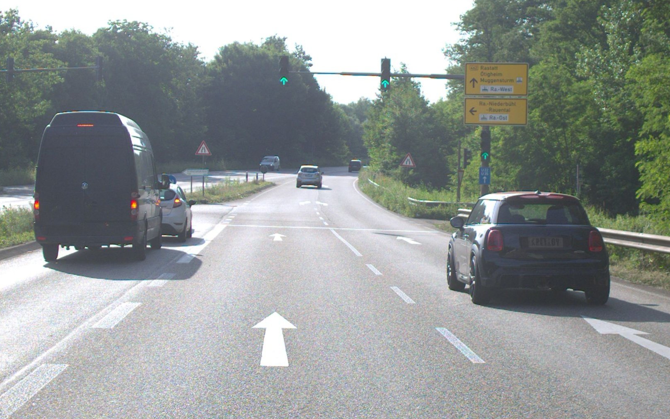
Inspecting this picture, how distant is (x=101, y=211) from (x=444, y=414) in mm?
17081

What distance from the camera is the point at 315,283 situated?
71.3ft

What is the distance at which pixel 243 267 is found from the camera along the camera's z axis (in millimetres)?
25298

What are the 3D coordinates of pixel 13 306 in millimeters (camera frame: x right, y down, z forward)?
(-3899, 1169, 17105)

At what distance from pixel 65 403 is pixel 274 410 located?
148cm

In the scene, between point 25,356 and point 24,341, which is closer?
point 25,356

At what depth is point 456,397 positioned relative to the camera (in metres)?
10.3

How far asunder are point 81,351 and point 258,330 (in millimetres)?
2568

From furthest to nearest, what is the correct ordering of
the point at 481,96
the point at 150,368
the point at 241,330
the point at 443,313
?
the point at 481,96, the point at 443,313, the point at 241,330, the point at 150,368

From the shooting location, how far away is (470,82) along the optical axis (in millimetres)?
51564

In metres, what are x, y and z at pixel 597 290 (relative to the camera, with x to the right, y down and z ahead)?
(3.11, 0.96, 16.82)

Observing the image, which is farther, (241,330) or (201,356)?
(241,330)

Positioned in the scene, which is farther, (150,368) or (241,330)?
(241,330)

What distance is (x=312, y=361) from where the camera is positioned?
40.6ft

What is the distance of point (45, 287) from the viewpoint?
20293 millimetres

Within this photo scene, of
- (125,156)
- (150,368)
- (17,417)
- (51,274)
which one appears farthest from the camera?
(125,156)

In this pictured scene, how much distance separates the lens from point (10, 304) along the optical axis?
17540mm

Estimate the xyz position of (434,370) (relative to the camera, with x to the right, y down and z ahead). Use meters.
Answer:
(0.83, 1.34, 11.84)

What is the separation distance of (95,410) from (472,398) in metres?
2.75

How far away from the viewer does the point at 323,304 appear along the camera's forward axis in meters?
17.9

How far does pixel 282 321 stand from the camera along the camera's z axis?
51.5ft

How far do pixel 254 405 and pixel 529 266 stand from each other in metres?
7.48

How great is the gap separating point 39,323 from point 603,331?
239 inches
